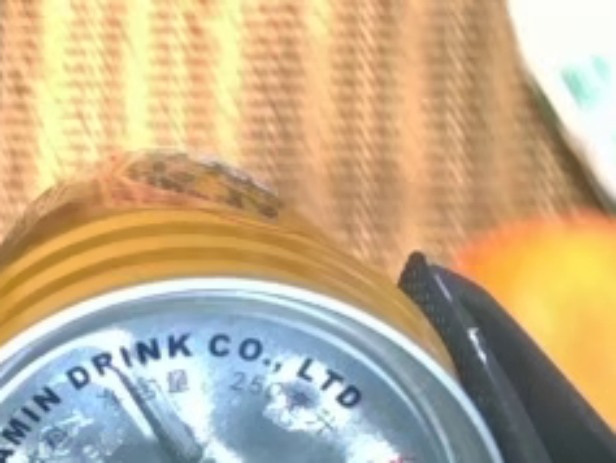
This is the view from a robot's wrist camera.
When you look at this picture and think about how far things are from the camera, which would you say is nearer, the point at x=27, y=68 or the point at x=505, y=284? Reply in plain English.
The nearer one is the point at x=505, y=284.
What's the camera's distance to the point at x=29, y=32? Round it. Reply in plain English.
It's 28 centimetres away.
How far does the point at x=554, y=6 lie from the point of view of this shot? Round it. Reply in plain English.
Its depth is about 26 centimetres.
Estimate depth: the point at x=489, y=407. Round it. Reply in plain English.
Approximately 10 centimetres.
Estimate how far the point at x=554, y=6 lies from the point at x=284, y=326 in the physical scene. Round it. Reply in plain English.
Just about 21 centimetres.
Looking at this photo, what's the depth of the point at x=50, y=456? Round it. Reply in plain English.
Depth: 8 centimetres.
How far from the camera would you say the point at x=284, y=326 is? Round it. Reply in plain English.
8 centimetres, roughly.
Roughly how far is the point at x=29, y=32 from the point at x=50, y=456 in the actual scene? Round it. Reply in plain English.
That's roughly 23 centimetres.
